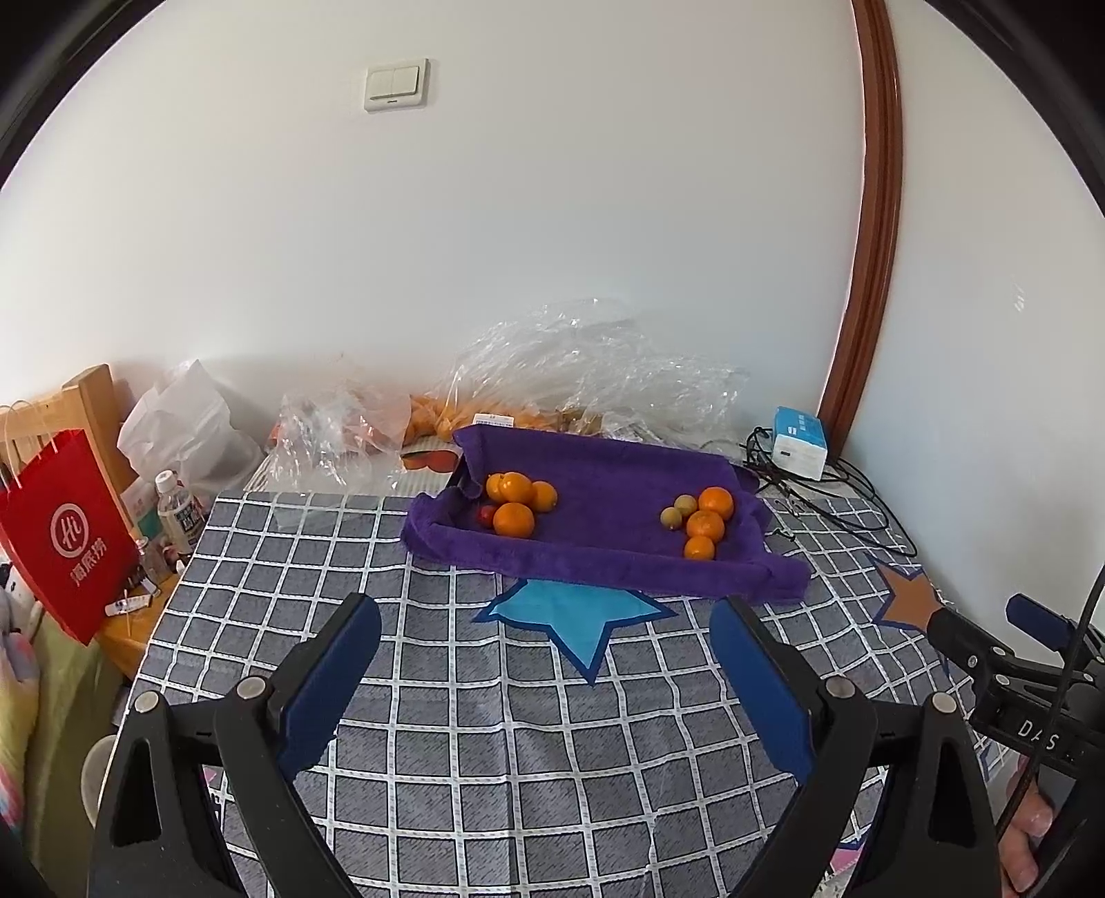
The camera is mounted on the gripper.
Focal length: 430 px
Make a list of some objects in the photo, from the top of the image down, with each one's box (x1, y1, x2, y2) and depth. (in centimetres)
clear plastic bag: [436, 299, 748, 449]; 59.7 cm
clear plastic bag: [267, 381, 411, 495]; 47.0 cm
blue white box: [772, 407, 827, 481]; 56.0 cm
purple towel: [402, 425, 810, 602]; 44.1 cm
orange fruit: [499, 472, 534, 505]; 42.7 cm
orange fruit: [530, 481, 558, 513]; 44.4 cm
orange fruit: [698, 486, 736, 521]; 44.2 cm
orange fruit: [492, 502, 535, 539]; 40.0 cm
orange fruit: [686, 510, 724, 543]; 41.4 cm
orange fruit: [684, 536, 715, 560]; 39.2 cm

